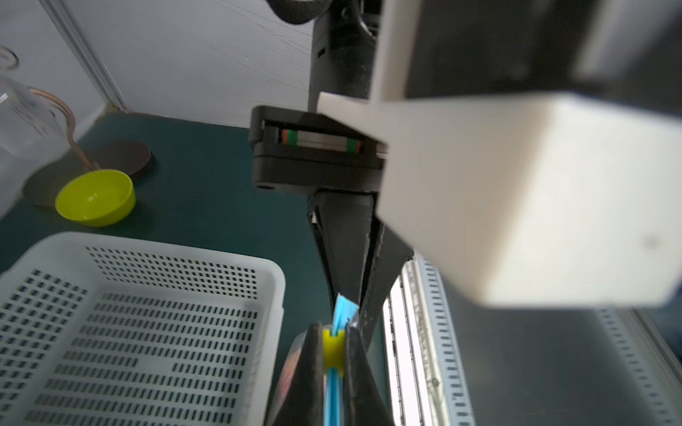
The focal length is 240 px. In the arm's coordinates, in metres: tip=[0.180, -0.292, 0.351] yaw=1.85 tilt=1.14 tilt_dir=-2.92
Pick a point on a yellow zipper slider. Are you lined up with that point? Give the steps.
Yellow zipper slider: pixel (334, 350)
Where the gripper would land if lowered straight down: (308, 389)
Gap right in the image ≈ -0.001 m
Gap up in the image ≈ -0.004 m
Image right, in the arm's axes = (cos(yaw), sin(yaw)) = (cos(1.85), sin(1.85)) = (-0.276, 0.961)
Image up, in the arm's axes = (-sin(yaw), cos(yaw)) = (-0.961, -0.276)
Move = gap right × image right + gap up × image up = -0.001 × (-0.276, 0.961) + (-0.004) × (-0.961, -0.276) = (0.004, 0.000) m
Goal = tip + move = (0.180, -0.292) + (0.004, 0.000) = (0.184, -0.292) m
Length of the move = √(0.004² + 0.000²) = 0.004 m
Lined up (within 0.02 m)? 0.004 < 0.02, so yes
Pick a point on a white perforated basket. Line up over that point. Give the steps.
White perforated basket: pixel (129, 324)
Where the gripper would land if lowered straight down: (308, 389)
Gap right in the image ≈ -0.283 m
Gap up in the image ≈ 0.075 m
Image right, in the arm's axes = (cos(yaw), sin(yaw)) = (cos(1.85), sin(1.85)) = (-0.276, 0.961)
Image up, in the arm's axes = (-sin(yaw), cos(yaw)) = (-0.961, -0.276)
Move = gap right × image right + gap up × image up = -0.283 × (-0.276, 0.961) + 0.075 × (-0.961, -0.276) = (0.006, -0.293) m
Goal = tip + move = (0.180, -0.292) + (0.006, -0.293) = (0.186, -0.585) m
Length of the move = √(0.006² + (-0.293)²) = 0.293 m
Lined up already (within 0.02 m)? 0.293 ≥ 0.02, so no
